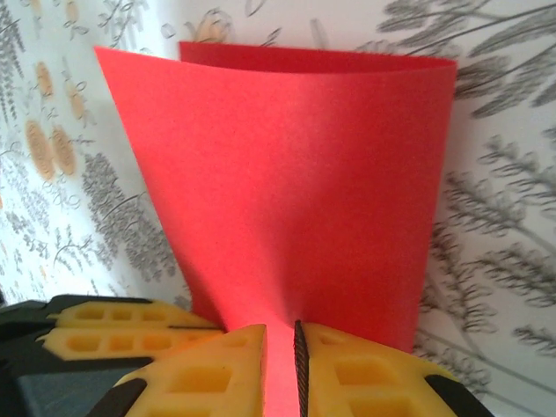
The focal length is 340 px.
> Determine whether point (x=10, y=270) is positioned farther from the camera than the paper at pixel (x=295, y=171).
Yes.
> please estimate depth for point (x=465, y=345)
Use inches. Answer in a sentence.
From where the picture was taken, point (x=465, y=345) is about 3.1 inches away.
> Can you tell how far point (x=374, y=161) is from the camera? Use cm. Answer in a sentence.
Along the camera's viewing axis, point (x=374, y=161) is 7.3 centimeters out.
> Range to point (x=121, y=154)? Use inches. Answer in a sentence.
The depth of point (x=121, y=154) is 6.1 inches.
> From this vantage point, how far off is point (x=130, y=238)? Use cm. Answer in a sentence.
Point (x=130, y=238) has a depth from the camera of 17.4 centimeters.
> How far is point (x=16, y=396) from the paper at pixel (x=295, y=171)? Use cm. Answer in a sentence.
A string stretched from point (x=16, y=396) to the paper at pixel (x=295, y=171) would measure 10.1 centimeters.
